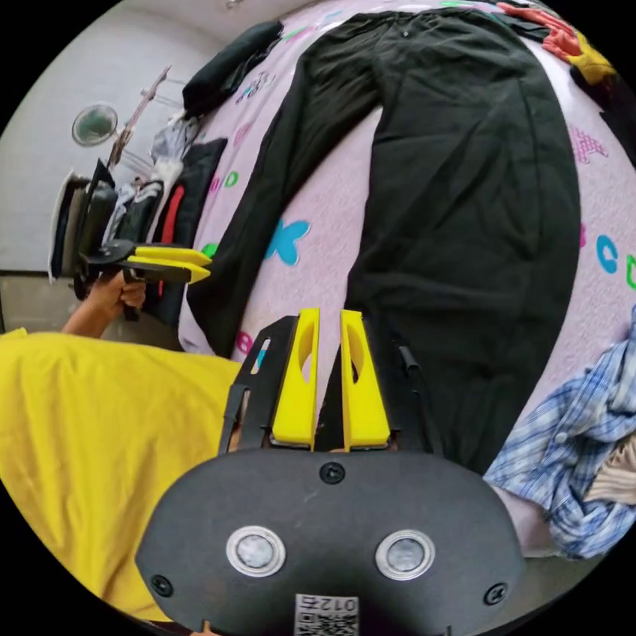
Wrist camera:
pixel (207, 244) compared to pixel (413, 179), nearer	pixel (413, 179)
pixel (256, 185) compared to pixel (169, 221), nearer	pixel (256, 185)
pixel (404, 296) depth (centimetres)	22.2
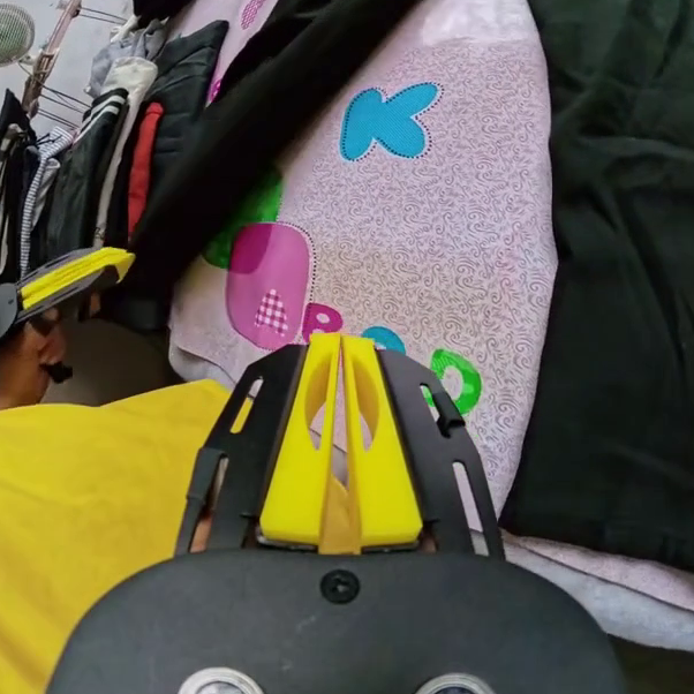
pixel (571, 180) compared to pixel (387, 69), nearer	pixel (571, 180)
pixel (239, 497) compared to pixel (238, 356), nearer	pixel (239, 497)
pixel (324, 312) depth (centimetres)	28.5
